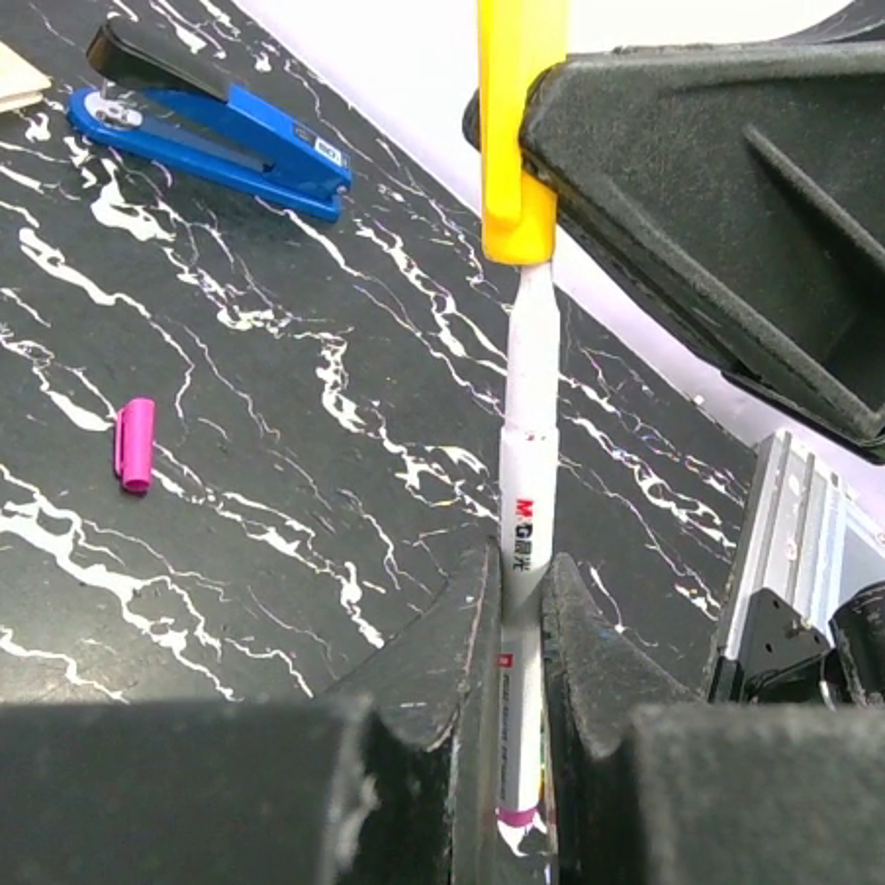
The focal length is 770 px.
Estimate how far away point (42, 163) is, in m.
0.39
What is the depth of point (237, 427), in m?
0.37
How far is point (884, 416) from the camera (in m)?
0.13
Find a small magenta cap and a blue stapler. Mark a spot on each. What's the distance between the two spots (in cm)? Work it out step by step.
Small magenta cap: pixel (134, 435), depth ≈ 32.5 cm
Blue stapler: pixel (259, 151), depth ≈ 44.1 cm
Offset in the image plane ≈ 17.1 cm
Depth offset = 44.1 - 32.5 = 11.6 cm
Straight-line distance = sqrt(offset in the image plane^2 + depth offset^2) = sqrt(17.1^2 + 11.6^2) = 20.7 cm
